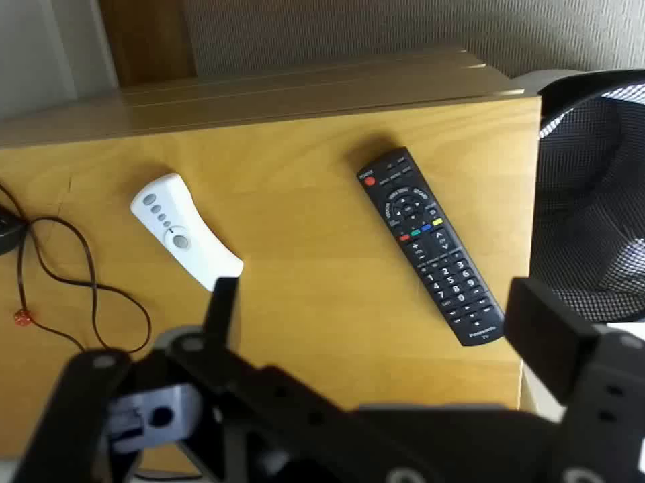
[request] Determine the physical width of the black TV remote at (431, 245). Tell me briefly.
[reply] It measures about 49 millimeters.
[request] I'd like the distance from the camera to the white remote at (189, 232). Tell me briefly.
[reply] 493 millimeters, roughly.
